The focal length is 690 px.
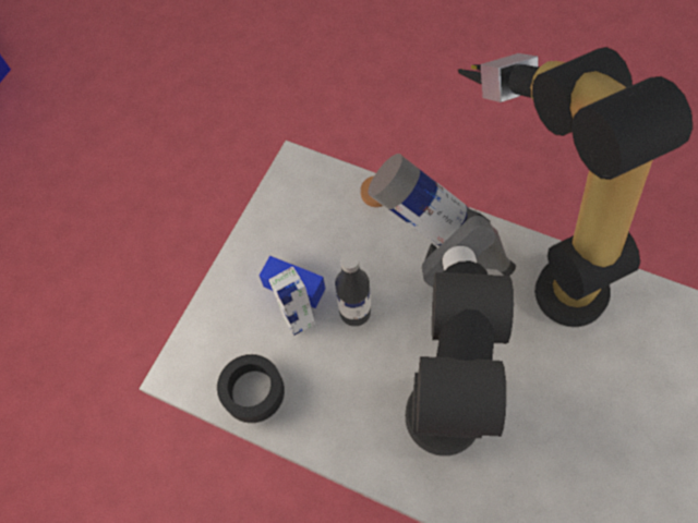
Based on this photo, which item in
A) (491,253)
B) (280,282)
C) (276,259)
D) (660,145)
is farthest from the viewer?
(276,259)

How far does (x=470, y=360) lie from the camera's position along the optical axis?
924mm

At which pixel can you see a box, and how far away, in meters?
(292,301), 1.158 meters

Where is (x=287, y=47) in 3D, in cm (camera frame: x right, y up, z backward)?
(-23.6, 82.1, -264.5)

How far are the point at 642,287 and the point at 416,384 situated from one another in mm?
515

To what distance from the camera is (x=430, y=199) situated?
1163 millimetres

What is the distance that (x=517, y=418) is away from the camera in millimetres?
1209

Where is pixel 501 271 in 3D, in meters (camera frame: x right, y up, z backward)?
(0.282, -0.019, -1.275)

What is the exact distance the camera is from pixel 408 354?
49.90 inches

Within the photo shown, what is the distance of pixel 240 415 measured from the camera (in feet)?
3.890

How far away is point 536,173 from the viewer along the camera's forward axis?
7.731ft

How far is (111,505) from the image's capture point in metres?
1.959

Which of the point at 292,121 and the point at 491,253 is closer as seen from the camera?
the point at 491,253

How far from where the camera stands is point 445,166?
93.93 inches

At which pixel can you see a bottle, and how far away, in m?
(429, 207), 1.165 m

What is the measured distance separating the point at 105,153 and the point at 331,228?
4.618 feet

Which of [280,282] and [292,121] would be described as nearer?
[280,282]

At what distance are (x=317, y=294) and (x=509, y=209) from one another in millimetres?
1199

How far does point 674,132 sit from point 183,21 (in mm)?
2275
